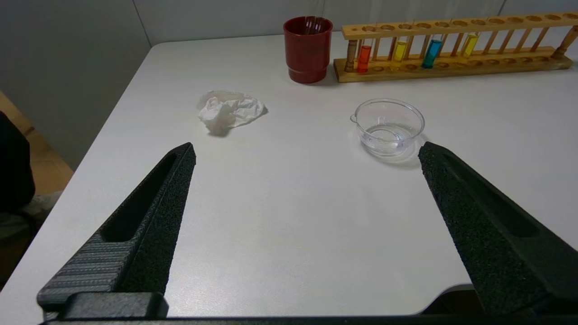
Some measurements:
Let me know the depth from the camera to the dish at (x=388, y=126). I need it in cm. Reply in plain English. The dish at (x=388, y=126) has a depth from the camera of 41.7 centimetres.
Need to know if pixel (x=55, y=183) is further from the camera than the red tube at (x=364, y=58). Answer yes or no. Yes
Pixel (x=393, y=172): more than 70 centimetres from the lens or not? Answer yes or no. No
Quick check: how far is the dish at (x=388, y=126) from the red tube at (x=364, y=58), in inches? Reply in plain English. The Euclidean distance from the dish at (x=388, y=126) to the red tube at (x=364, y=58) measures 5.7 inches.
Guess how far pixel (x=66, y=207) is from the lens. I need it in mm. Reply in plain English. The z-distance from the camera to pixel (x=66, y=207) is 354 millimetres.
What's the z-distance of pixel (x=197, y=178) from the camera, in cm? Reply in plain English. Pixel (x=197, y=178) has a depth from the camera of 37.6 centimetres.
